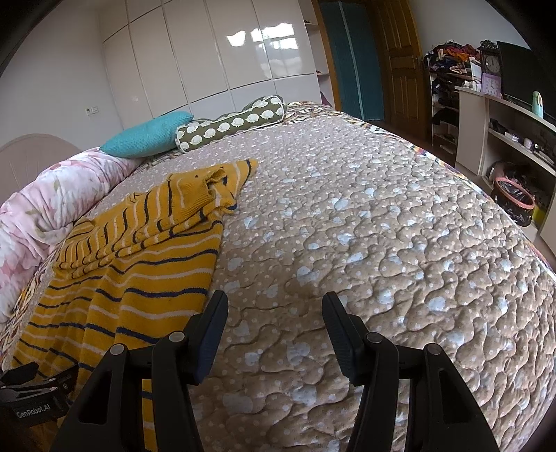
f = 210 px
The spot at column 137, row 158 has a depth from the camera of 84 centimetres.
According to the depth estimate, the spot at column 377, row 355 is 6 centimetres from the camera.
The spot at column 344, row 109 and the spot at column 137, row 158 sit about 280 centimetres from each other.
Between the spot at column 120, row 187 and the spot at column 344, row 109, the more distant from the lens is the spot at column 344, row 109.
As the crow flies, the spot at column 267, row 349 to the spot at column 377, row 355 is 8 centimetres.
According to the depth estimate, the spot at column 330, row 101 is 227 centimetres from the camera.
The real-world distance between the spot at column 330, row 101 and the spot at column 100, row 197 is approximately 270 centimetres.
